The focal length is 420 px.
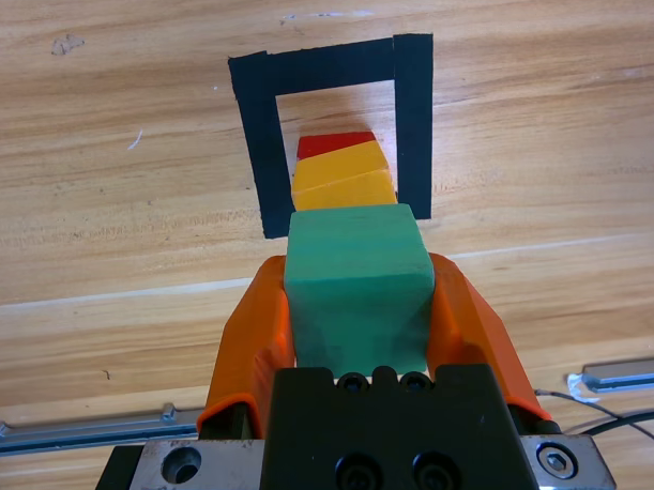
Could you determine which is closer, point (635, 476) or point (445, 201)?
point (445, 201)

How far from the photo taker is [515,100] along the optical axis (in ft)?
0.73

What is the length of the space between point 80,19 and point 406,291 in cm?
20.3

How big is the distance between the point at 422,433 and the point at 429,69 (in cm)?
19.5

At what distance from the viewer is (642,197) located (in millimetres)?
254

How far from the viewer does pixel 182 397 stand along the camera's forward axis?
32.5 centimetres

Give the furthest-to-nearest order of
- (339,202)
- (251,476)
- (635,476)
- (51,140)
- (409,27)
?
(635,476) > (51,140) > (409,27) > (339,202) > (251,476)

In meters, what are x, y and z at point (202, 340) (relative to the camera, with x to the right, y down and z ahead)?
(-0.088, 0.068, 0.298)

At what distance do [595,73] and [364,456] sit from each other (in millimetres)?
239

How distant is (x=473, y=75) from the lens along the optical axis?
21.7cm

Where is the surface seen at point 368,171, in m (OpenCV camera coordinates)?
(0.016, -0.027, 0.158)

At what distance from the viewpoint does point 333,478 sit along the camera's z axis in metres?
0.06

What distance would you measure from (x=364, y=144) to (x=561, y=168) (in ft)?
0.44

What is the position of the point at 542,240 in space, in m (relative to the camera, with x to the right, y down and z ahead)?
(0.137, -0.003, 0.267)

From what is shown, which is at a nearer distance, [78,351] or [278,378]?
[278,378]

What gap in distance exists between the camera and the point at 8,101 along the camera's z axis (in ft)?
0.71

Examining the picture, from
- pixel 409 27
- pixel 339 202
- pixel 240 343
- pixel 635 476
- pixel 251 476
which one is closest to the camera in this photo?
pixel 251 476

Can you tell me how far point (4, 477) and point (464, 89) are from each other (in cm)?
47.4

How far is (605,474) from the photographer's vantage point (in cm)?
6.6

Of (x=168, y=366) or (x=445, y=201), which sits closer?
(x=445, y=201)

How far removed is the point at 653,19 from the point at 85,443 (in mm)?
455

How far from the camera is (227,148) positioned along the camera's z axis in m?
0.23

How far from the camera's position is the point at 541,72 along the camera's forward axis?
21.7 cm
